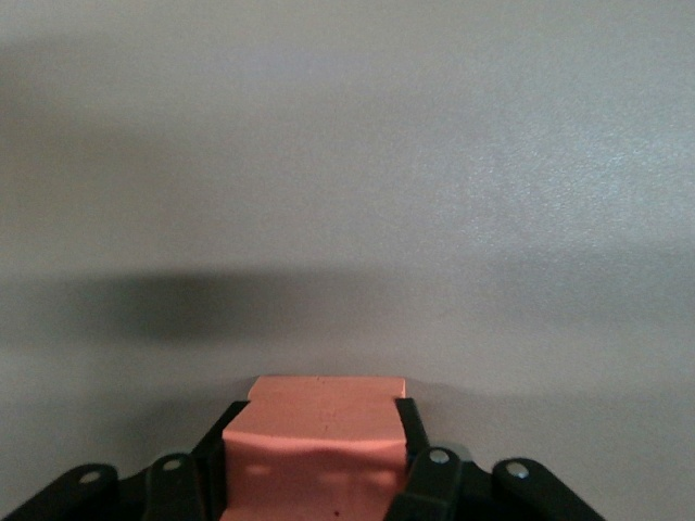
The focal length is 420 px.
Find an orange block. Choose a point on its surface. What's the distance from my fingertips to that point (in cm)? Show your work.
Where the fingertips would meet: at (322, 415), depth ~ 16.4 cm
Orange block: at (315, 449), depth ~ 11.6 cm
Ahead = object depth - fingertip depth = 11.6 - 16.4 = -4.8 cm
Right of the fingertips ~ 0.1 cm
Down from the fingertips ~ -0.8 cm
Straight-line distance = sqrt(ahead**2 + right**2 + down**2) = sqrt((-4.8)**2 + 0.1**2 + (-0.8)**2) = 4.9 cm
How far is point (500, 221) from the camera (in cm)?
16.5
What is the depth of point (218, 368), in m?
0.178
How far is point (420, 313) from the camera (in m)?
0.170
